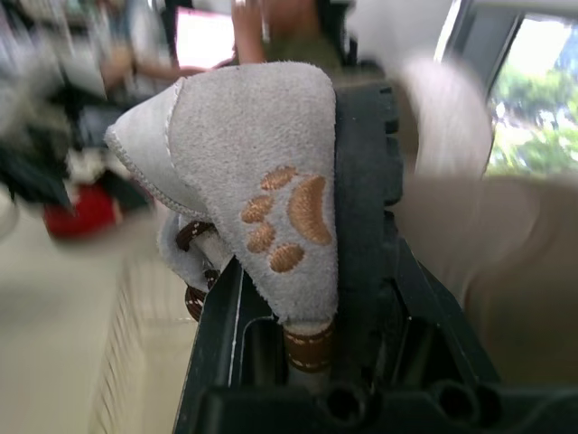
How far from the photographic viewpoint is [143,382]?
0.320 metres

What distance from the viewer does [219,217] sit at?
6.2 cm

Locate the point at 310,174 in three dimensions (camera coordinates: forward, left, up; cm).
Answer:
(6.2, -0.4, 0.7)

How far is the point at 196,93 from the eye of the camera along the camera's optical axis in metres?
0.073

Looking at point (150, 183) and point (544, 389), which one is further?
point (150, 183)

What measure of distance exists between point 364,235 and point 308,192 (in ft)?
0.044

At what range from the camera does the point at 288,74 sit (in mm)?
72

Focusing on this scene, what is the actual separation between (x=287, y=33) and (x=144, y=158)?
0.944 meters

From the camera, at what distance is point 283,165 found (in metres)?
0.062

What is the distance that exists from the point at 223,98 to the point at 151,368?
0.333 meters

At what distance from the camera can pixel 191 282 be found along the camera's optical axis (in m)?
0.113

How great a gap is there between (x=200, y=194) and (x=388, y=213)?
0.123 ft

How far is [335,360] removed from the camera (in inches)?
2.53

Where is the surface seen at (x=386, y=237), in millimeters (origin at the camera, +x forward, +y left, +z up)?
(65, -19, -4)

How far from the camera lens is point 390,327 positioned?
2.52 inches

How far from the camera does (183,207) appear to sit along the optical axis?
84mm

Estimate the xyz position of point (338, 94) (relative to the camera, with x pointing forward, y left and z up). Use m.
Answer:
(0.079, -0.011, 0.027)

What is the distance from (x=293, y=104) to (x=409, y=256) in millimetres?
40

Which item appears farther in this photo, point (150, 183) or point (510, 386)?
point (150, 183)

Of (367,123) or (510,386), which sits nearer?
(510,386)
